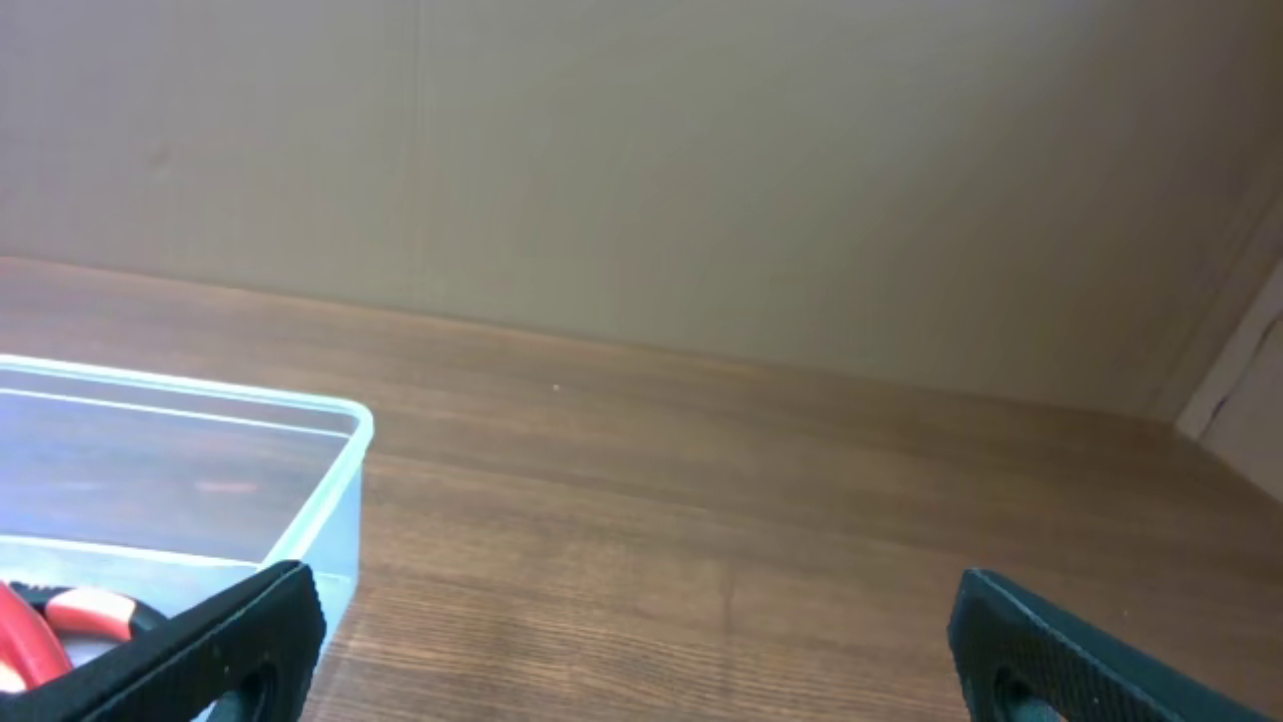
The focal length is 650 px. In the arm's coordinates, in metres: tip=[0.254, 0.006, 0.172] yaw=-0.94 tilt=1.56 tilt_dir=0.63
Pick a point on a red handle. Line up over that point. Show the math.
Red handle: pixel (41, 622)
Spot straight below the gripper: below the picture
Gap right in the picture ≈ -0.212 m
Gap up in the picture ≈ 0.109 m
Picture right, in the arm's axes = (cos(yaw), sin(yaw)) = (cos(-0.94), sin(-0.94)) = (0.590, -0.808)
Picture up, in the arm's axes = (-sin(yaw), cos(yaw)) = (0.808, 0.590)
Move = gap right × picture right + gap up × picture up = -0.212 × (0.590, -0.808) + 0.109 × (0.808, 0.590) = (-0.037, 0.236) m
Target = tip + move = (0.254, 0.006) + (-0.037, 0.236) = (0.217, 0.242) m
Distance to move = √((-0.037)² + 0.236²) = 0.239 m
Lined up to begin with (within 0.02 m)? 0.239 ≥ 0.02, so no
